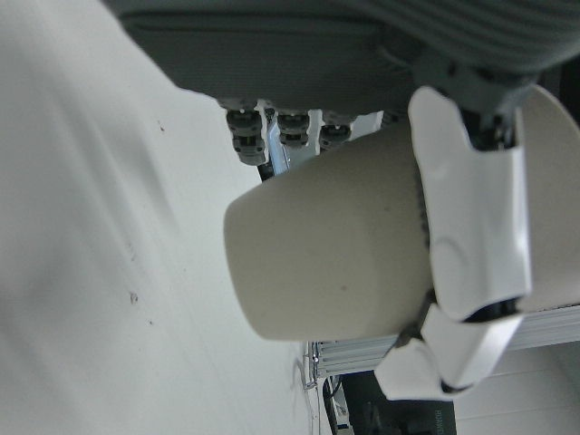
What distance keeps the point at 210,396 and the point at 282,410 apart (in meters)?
0.247

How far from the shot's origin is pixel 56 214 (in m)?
0.185

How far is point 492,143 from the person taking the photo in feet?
0.243

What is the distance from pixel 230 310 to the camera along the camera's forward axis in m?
0.399

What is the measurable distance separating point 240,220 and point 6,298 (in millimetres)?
97

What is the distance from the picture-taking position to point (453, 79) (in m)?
0.072

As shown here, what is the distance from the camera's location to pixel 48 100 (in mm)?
194

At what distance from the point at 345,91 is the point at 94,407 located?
0.583 feet

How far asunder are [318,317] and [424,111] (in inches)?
2.40

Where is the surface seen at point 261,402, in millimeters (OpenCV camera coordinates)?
(-32, 199, 446)

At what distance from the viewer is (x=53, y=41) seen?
8.11 inches

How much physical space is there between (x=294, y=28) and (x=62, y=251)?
15.8 centimetres

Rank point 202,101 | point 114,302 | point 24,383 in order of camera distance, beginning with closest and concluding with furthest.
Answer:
point 24,383 → point 114,302 → point 202,101

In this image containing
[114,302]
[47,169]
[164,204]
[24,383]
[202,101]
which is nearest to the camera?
[24,383]

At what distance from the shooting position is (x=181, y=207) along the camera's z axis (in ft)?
1.072

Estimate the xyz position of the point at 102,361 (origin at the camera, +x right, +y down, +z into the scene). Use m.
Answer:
(-0.089, 0.069, 0.198)

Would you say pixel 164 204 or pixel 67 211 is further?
pixel 164 204

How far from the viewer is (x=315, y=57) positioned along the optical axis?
8.0 centimetres

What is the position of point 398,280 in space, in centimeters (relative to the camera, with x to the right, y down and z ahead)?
(2.6, 1.6, 10.4)

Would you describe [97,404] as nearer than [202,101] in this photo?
Yes

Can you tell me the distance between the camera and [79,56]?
226mm

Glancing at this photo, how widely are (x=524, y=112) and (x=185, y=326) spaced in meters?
0.257

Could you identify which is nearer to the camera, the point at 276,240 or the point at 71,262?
the point at 276,240
